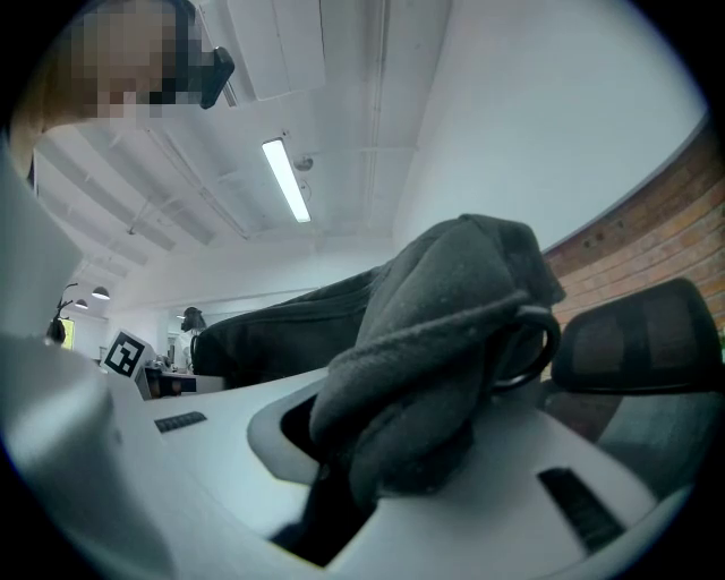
pixel [454, 210] vs pixel [317, 187] nearer camera:
pixel [454, 210]
pixel [255, 196] → pixel [291, 290] length:
5 ft
lens-to-pixel [291, 290] distance:
9 ft
